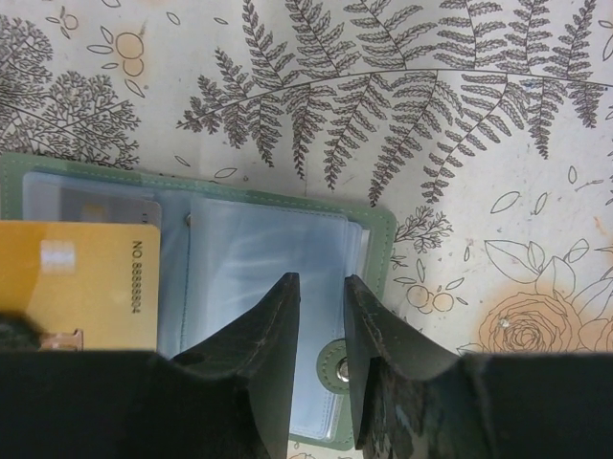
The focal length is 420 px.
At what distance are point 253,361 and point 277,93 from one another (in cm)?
11.4

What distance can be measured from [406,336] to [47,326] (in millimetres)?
110

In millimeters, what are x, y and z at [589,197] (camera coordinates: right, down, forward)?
(107, -12, 152)

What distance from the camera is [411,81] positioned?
0.500ft

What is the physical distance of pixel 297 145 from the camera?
161 mm

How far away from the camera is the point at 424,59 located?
0.15 m

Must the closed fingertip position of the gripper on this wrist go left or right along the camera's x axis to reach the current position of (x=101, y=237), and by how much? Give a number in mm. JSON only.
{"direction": "left", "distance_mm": 71}

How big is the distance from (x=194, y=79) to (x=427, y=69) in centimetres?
8.8

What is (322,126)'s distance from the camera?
0.16 m

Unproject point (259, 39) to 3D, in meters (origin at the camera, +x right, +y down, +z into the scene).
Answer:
(-0.018, -0.071, 0.156)

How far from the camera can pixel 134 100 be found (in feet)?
0.54

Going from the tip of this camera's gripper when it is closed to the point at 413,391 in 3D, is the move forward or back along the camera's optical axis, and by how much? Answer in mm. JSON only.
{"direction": "back", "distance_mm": 105}

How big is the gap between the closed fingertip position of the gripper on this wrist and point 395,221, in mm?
40

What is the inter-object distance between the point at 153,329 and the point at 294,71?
0.355 ft

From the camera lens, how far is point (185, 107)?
0.16 metres

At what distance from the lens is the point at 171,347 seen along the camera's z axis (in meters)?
0.17

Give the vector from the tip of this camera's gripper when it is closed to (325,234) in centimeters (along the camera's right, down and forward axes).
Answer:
(0.2, -1.8, 1.2)

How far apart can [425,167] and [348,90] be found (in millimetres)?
41

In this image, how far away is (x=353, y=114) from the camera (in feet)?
0.51

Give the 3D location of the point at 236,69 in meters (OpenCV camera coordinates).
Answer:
(-0.027, -0.061, 0.159)

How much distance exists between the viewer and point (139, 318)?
0.15 meters
